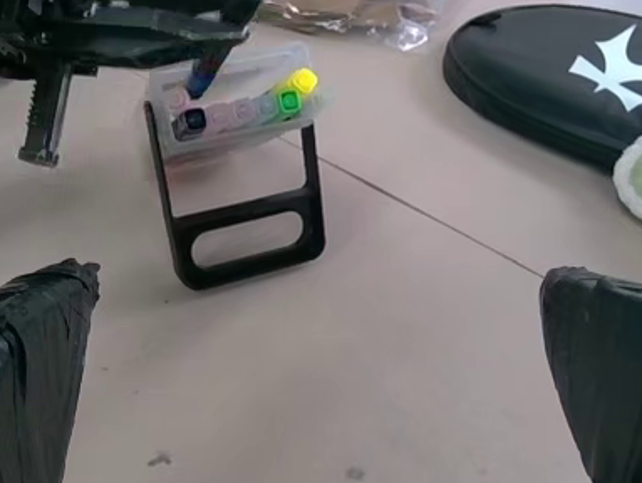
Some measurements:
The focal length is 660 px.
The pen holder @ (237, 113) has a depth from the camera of 0.276 m.
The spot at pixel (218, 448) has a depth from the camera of 0.245 m.
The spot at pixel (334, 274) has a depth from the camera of 0.326 m.
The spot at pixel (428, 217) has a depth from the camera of 0.370 m.
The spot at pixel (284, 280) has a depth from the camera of 0.318 m.
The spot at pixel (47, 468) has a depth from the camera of 0.078 m.
